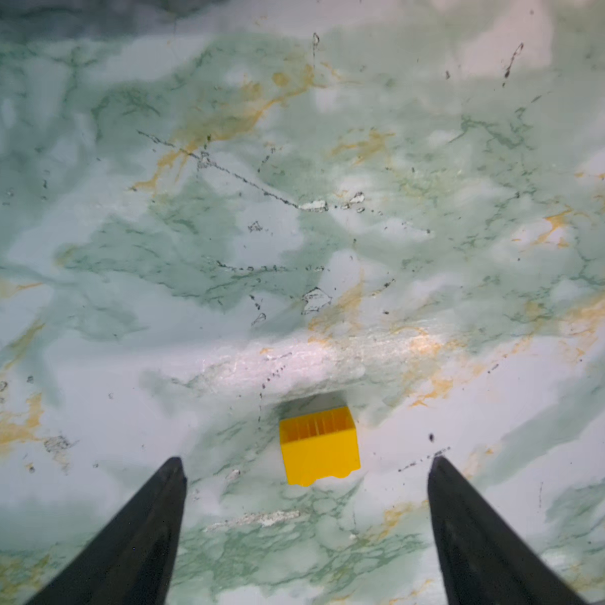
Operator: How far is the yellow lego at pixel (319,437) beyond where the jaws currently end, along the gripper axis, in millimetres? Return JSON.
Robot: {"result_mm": 35}
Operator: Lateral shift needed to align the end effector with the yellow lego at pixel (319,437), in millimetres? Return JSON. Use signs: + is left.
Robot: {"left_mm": -8}
